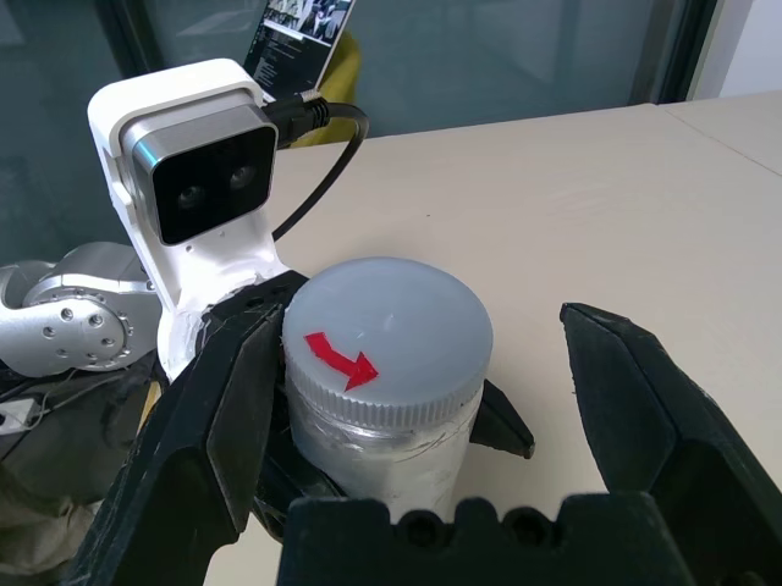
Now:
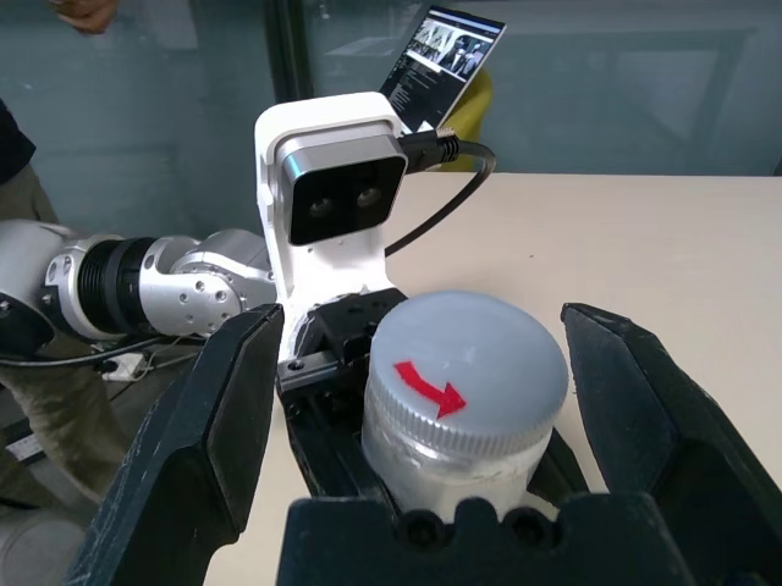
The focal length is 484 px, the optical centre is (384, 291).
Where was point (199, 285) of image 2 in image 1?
[66, 313]
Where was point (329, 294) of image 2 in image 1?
[221, 292]
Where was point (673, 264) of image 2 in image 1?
[559, 200]
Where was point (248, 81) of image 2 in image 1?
[93, 74]
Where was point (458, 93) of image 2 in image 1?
[325, 59]
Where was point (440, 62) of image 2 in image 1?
[301, 29]
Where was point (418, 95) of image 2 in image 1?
[284, 67]
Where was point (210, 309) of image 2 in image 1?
[86, 337]
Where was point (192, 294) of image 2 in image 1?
[59, 325]
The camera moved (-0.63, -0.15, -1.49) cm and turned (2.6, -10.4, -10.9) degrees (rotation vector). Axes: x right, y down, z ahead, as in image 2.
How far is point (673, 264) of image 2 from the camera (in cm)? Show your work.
Same point in image 1: (559, 200)
Lens distortion: small
Without the rotation = (559, 200) rotated by (-2.6, 10.4, 10.9) degrees = (678, 262)
Disparity in x = 678 - 673 = 5 px, too small to triangulate
Estimated depth ≈ 45.2 cm
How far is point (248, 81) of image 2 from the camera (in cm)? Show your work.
Same point in image 1: (93, 74)
Lens distortion: small
Without the rotation = (93, 74) rotated by (-2.6, 10.4, 10.9) degrees = (244, 77)
Disparity in x = 244 - 248 = -4 px, too small to triangulate
Estimated depth ≈ 92.0 cm
